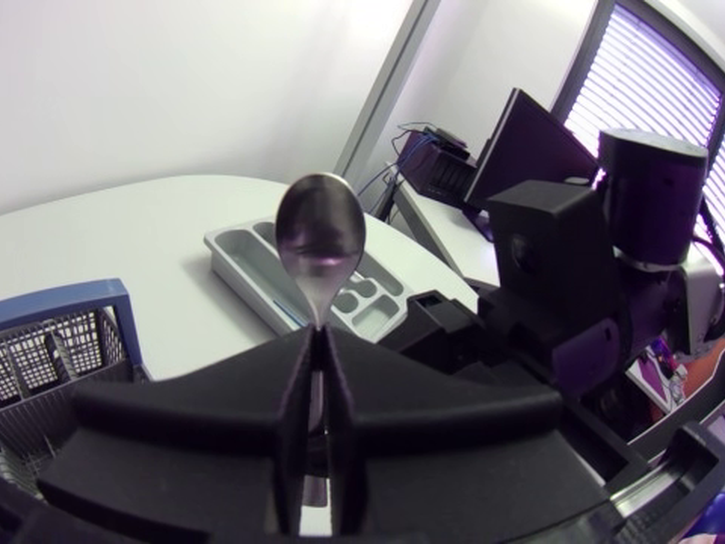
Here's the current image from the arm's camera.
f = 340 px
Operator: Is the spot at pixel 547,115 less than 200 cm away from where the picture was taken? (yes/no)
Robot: yes
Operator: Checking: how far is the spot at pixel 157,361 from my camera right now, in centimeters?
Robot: 35.2 cm
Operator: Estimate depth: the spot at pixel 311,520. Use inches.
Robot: 11.6 in
